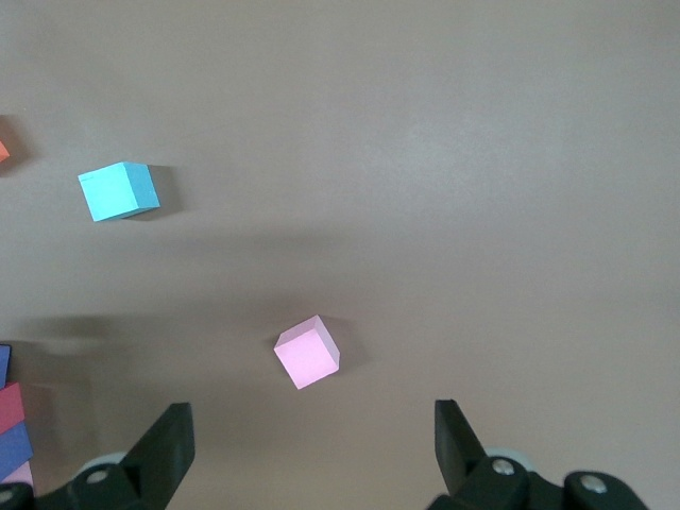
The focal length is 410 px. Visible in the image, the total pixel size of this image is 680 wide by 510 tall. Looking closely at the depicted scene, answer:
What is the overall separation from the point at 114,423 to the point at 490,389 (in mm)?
552

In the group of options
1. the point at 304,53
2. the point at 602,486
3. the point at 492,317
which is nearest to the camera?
the point at 602,486

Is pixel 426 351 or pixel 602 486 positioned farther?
pixel 426 351

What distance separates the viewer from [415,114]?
0.525 metres

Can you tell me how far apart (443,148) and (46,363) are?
643mm

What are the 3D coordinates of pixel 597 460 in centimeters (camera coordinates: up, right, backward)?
(-29.0, 36.3, -57.9)

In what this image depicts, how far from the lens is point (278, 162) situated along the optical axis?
1.780ft

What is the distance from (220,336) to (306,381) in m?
0.152

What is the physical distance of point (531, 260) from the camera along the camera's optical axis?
1.784ft

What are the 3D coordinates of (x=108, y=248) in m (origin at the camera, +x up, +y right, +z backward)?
(0.012, -0.326, -0.569)

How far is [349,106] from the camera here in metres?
0.528

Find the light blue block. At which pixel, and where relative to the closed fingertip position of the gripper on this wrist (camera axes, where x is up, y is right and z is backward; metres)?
[118,190], offset (0.140, -0.260, -0.330)

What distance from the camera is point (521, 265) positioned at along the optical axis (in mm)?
545

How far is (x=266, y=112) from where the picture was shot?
0.534 metres

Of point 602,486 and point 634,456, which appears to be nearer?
point 602,486

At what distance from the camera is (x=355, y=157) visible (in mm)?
537

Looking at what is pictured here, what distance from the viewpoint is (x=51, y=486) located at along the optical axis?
626mm

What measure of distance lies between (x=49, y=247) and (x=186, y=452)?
56.4cm

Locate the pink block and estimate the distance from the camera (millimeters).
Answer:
(307, 353), 506 millimeters
